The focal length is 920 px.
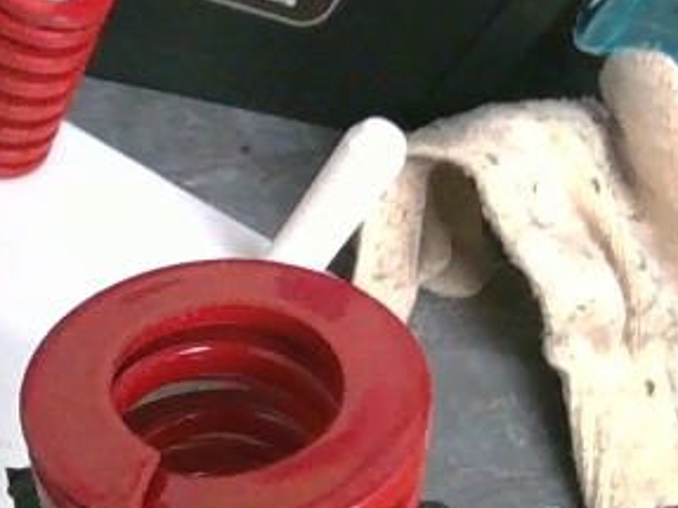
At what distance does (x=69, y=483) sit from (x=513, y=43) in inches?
9.86

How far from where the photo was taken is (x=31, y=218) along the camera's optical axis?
8.58 inches

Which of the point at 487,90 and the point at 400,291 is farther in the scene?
the point at 487,90

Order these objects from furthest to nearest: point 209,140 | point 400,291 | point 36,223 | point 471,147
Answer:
point 209,140, point 400,291, point 471,147, point 36,223

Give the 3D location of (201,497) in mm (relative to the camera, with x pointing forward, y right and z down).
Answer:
(62, -9, 16)

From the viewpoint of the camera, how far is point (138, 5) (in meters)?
0.26

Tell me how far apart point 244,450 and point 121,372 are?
0.02m

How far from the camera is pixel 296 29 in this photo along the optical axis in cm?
27.1

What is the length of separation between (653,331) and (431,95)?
0.10m

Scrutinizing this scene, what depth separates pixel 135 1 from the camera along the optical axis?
25.3cm

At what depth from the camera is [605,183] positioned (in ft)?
0.90

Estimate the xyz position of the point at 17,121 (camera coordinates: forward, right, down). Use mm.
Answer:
(207, -74, -31)

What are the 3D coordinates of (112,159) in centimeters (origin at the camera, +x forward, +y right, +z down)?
(24.2, -6.1, -2.5)

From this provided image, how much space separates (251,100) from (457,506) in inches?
5.49

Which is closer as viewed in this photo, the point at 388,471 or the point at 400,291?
the point at 388,471

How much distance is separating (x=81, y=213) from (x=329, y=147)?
10.6cm

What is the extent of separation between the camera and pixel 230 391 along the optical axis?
0.08m

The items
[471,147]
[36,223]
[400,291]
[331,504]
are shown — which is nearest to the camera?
[331,504]

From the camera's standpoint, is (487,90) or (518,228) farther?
(487,90)

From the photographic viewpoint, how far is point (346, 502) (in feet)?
0.20

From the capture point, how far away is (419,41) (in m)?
0.28

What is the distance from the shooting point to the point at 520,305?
0.30m

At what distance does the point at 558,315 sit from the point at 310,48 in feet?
0.35
